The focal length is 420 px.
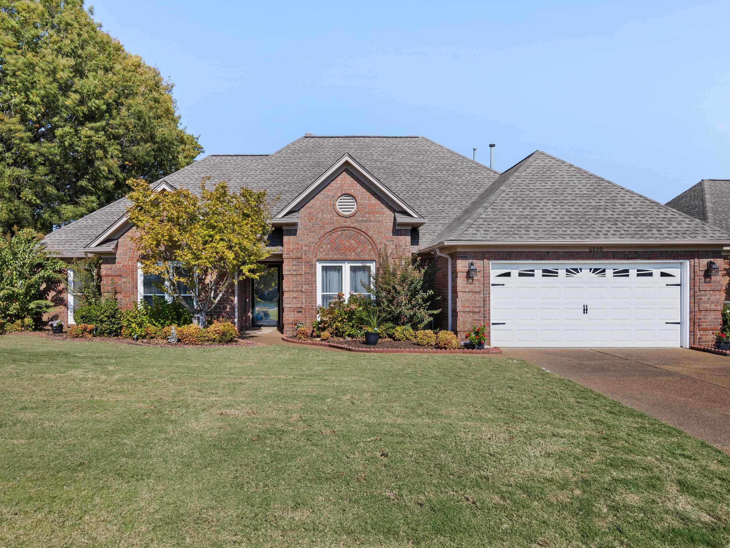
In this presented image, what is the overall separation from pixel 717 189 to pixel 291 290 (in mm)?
21784

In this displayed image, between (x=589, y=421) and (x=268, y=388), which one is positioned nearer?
(x=589, y=421)

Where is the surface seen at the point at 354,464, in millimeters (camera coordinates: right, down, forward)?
(-118, 2150, 4783)

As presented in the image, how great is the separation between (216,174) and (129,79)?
13.0 meters

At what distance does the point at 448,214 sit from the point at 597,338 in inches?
284

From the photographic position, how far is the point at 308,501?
398 centimetres

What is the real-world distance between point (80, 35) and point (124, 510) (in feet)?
94.6

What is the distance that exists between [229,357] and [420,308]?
6258 millimetres

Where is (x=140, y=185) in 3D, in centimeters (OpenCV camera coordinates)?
(-720, -285, 1343)

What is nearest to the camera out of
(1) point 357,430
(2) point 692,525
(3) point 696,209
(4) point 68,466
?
(2) point 692,525

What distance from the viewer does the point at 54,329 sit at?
49.8 feet

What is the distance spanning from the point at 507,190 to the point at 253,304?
11.6 metres

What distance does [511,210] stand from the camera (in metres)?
14.1

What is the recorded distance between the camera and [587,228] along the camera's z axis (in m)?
13.3

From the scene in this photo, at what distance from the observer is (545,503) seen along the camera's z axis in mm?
4052

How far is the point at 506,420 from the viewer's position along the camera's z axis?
20.7ft

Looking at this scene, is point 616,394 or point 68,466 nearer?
point 68,466

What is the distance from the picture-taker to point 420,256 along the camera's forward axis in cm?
1614

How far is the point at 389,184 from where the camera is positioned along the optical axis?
19.2 m

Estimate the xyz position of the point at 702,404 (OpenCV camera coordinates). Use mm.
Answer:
(5756, 2232, 7299)

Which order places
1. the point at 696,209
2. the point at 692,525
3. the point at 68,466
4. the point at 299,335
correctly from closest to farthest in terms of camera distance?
1. the point at 692,525
2. the point at 68,466
3. the point at 299,335
4. the point at 696,209

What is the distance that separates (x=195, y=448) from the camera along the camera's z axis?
5.15 m

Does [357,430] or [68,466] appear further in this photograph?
[357,430]
